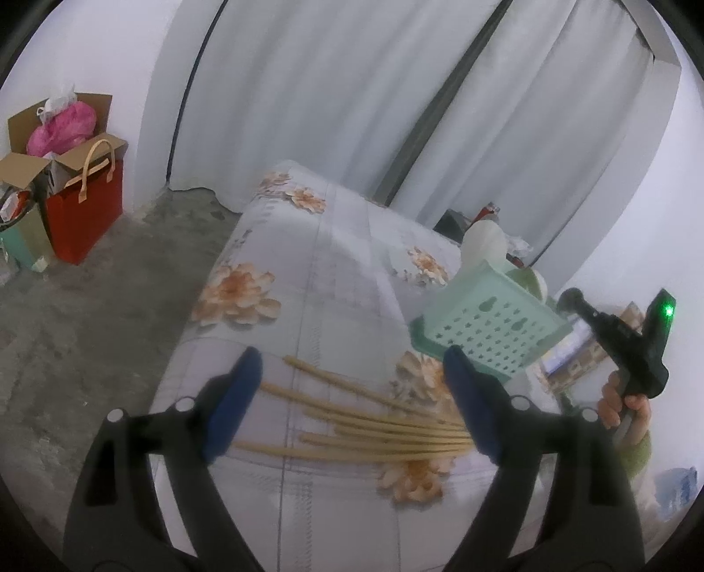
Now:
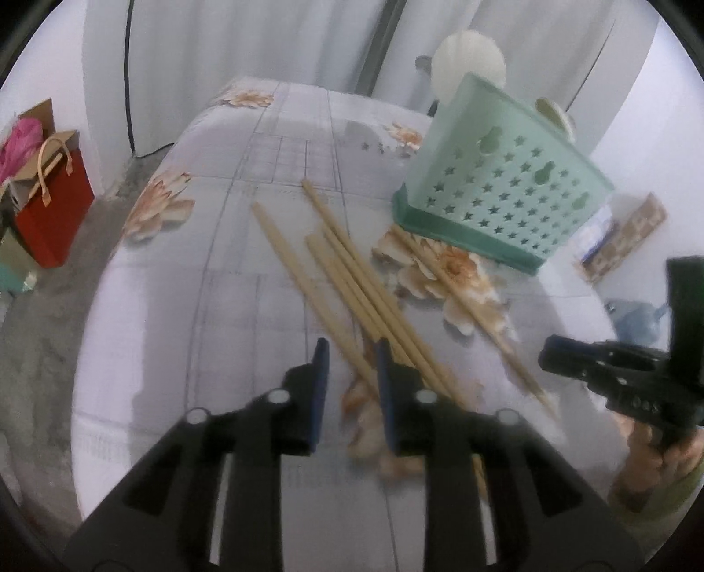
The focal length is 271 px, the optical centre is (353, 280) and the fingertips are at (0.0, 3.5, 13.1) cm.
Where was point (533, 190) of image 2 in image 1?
[509, 334]
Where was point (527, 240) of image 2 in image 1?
[499, 364]
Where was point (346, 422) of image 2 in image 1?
[377, 466]
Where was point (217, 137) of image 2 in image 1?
[286, 240]
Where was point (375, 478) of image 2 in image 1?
[391, 500]
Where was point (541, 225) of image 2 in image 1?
[511, 355]
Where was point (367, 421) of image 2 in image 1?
[389, 466]
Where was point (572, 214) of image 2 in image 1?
[535, 348]
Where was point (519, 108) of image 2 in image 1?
[510, 286]
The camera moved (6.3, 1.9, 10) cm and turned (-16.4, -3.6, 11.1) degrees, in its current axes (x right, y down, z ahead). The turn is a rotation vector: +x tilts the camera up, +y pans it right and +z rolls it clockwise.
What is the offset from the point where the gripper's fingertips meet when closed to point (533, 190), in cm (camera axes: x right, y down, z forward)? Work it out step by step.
Same point in image 1: (509, 334)
Lens distortion: too large to triangulate
Depth ≈ 18.1 cm
Right of the camera ≈ 15.0 cm
Down from the camera ≈ -7.6 cm
Offset = (right, down, depth) - fingertips = (15.0, -7.6, 18.1) - (0.0, 3.5, 13.1) = (15.0, -11.1, 5.0) cm
Would closing now pinch that exact spot? no
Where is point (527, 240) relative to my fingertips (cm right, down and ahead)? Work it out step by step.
Same point in image 1: (499, 364)
Lens distortion: too large to triangulate
Depth ≈ 22.6 cm
Right of the camera ≈ 17.2 cm
Down from the camera ≈ -4.0 cm
Offset = (right, down, depth) - fingertips = (17.2, -4.0, 22.6) - (0.0, 3.5, 13.1) = (17.2, -7.5, 9.5) cm
Would closing now pinch that exact spot? no
